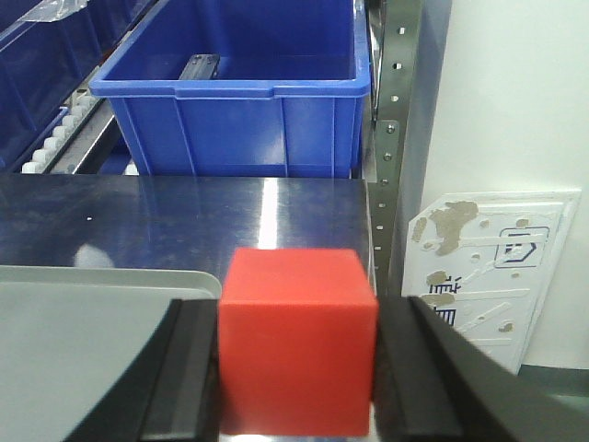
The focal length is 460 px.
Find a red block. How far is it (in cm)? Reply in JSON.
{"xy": [296, 341], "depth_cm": 9.4}
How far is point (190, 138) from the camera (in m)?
0.620
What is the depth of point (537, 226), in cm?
90.1
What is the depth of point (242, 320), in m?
0.091
